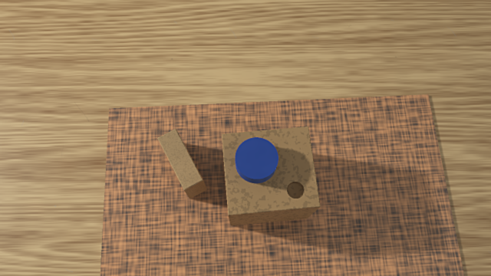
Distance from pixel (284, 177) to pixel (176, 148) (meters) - 0.10 meters
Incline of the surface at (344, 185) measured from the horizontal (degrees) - 0 deg
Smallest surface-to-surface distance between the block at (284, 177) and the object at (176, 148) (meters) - 0.02 meters
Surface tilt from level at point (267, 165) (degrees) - 0 deg
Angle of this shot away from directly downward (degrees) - 18 deg
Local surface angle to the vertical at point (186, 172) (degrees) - 90 deg
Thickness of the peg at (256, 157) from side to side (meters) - 0.03 meters
